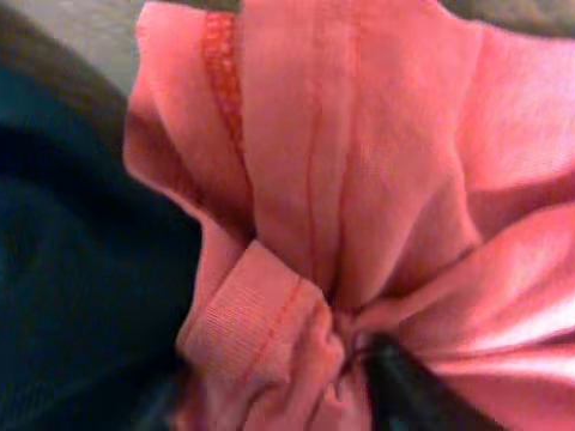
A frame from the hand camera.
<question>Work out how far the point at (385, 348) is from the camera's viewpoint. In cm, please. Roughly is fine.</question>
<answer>8 cm</answer>
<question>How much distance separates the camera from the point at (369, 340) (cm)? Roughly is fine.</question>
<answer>10 cm</answer>
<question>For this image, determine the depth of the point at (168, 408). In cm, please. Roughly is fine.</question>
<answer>7 cm</answer>
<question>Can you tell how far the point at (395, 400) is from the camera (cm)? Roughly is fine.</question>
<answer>7 cm</answer>
